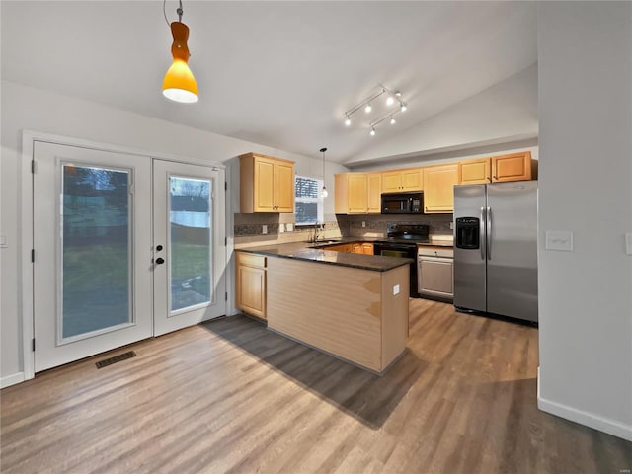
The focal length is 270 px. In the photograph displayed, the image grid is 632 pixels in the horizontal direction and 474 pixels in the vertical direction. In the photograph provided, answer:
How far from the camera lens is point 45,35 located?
1954mm

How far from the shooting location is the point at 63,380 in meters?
2.33

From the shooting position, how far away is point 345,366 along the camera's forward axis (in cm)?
253

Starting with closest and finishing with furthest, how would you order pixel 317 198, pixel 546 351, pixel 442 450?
pixel 442 450, pixel 546 351, pixel 317 198

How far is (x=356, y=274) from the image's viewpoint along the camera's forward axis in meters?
2.46

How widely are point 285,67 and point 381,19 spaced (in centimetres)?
98

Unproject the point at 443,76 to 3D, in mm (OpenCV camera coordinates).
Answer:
(1668, -2093, 3508)

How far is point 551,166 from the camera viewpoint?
1.87 m

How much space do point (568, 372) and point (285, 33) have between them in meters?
3.41

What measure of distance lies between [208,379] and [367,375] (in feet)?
4.56

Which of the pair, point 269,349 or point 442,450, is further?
point 269,349

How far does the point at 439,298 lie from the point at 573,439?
2784mm

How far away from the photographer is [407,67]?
126 inches

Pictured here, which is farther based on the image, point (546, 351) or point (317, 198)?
point (317, 198)

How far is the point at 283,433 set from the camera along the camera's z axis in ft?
5.69

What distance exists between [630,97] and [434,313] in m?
3.01

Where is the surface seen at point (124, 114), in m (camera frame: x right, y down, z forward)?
(-2.03, -1.30, 2.85)

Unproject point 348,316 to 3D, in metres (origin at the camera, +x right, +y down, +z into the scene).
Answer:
(0.30, 0.75, 2.53)

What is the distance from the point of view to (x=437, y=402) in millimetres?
2020

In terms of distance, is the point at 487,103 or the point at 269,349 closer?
the point at 269,349

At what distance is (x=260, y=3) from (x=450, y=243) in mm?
4320

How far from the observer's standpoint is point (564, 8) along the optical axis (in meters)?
1.80

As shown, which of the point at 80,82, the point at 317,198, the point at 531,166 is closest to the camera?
the point at 80,82
